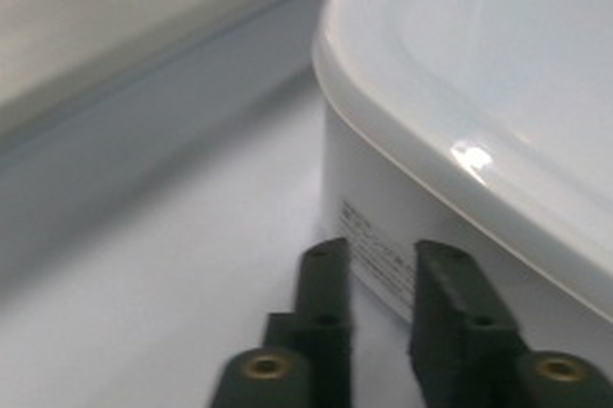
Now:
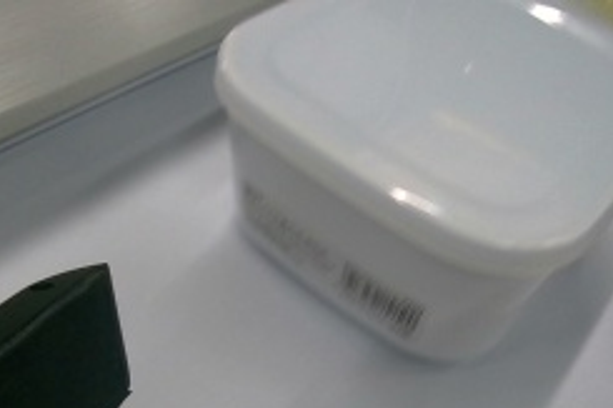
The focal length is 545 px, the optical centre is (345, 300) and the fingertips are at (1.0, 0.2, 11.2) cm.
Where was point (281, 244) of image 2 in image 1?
[390, 283]
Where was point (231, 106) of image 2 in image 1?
[337, 101]
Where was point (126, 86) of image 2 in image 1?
[180, 46]
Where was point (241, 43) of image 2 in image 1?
[350, 13]
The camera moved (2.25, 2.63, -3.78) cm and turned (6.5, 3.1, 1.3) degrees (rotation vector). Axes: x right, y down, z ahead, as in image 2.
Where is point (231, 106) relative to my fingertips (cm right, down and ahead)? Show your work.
Same point in image 1: (337, 101)
Lens distortion: small
Corrected for the turn = (337, 101) rotated by (-6.5, -3.1, -1.3) degrees = (305, 169)
Shift in x = 305 − 231 = 74 px
Pixels from centre = 305 − 345 = -40 px
Depth = (focal length × move right − pixels from centre × move ahead) ÷ shift = (545 × 2.25 − (-40) × (-3.78)) ÷ 74 = (1226.25 − 151.2) ÷ 74 = 1075.05 ÷ 74 = 14.5 cm
Right of the camera = (x − centre x) × depth ÷ focal length = (231 − 345) × 14.5 ÷ 545 = -3.0 cm
Down from the camera = (y − centre y) × depth ÷ focal length = (106 − 300) × 14.5 ÷ 545 = -5.2 cm
Offset = (right, down, depth) − fingertips = (-3.0, -5.2, 14.5) − (1.0, 0.2, 11.2) = (-4.0, -5.4, 3.3) cm
Is that point where the fingertips would close? no
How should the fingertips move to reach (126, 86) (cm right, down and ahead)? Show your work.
Same point in image 1: (180, 46)
Lens distortion: small
Corrected for the turn = (180, 46) rotated by (-6.5, -3.1, -1.3) degrees = (150, 118)
Shift in y = 118 − 86 = 32 px
Pixels from centre = 118 − 300 = -182 px
Depth = (focal length × move down − pixels from centre × move ahead) ÷ shift = (545 × 2.63 − (-182) × (-3.78)) ÷ 32 = (1433.35 − 687.96) ÷ 32 = 745.39 ÷ 32 = 23.3 cm
Right of the camera = (x − centre x) × depth ÷ focal length = (126 − 345) × 23.3 ÷ 545 = -9.4 cm
Down from the camera = (y − centre y) × depth ÷ focal length = (86 − 300) × 23.3 ÷ 545 = -9.1 cm
Offset = (right, down, depth) − fingertips = (-9.4, -9.1, 23.3) − (1.0, 0.2, 11.2) = (-10.4, -9.3, 12.1) cm
Is that point where the fingertips would close? no
